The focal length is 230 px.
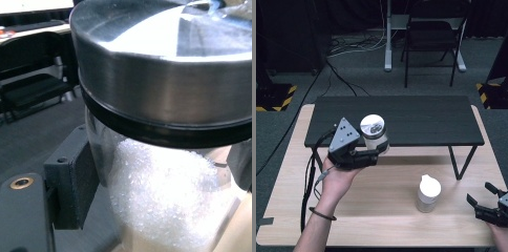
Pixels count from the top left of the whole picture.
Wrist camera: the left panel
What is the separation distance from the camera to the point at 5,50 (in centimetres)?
134.2

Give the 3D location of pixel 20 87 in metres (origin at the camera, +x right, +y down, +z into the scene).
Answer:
(-0.652, -0.240, 1.500)

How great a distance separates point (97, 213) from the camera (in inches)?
16.24

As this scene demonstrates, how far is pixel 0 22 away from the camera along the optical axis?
1.849m

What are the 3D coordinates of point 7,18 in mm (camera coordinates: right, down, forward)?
(-906, -834, 1865)

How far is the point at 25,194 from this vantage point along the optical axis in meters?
0.070

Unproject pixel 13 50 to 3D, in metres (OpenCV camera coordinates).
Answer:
(-0.634, -0.426, 1.364)

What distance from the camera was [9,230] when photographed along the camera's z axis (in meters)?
0.059

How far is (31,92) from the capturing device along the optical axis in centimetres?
141.1

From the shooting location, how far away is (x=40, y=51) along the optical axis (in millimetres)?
1461

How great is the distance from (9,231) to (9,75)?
184.6cm

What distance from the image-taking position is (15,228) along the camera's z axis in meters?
0.059

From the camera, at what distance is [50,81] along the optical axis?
1560mm
